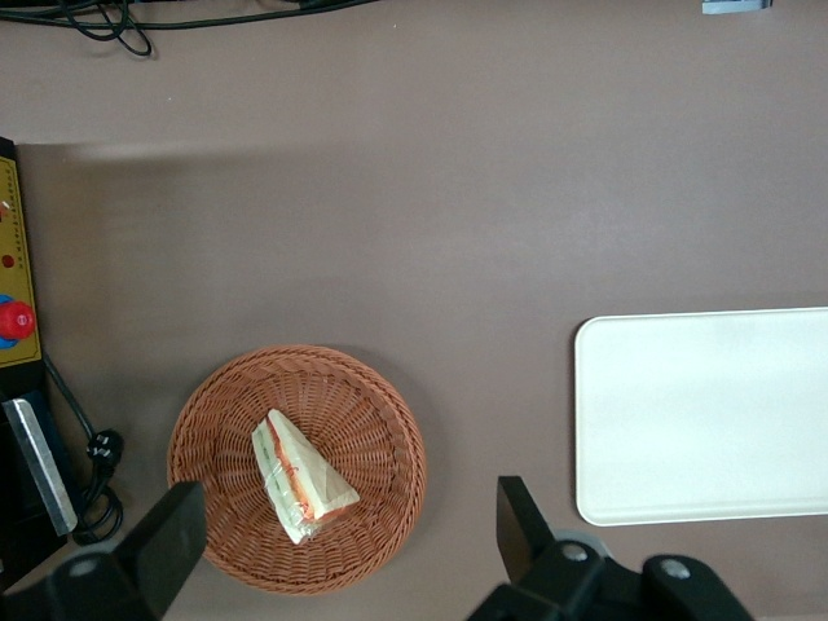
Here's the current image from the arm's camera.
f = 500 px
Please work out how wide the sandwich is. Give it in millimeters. 70 millimeters.
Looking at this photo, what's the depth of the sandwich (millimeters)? 526 millimeters.
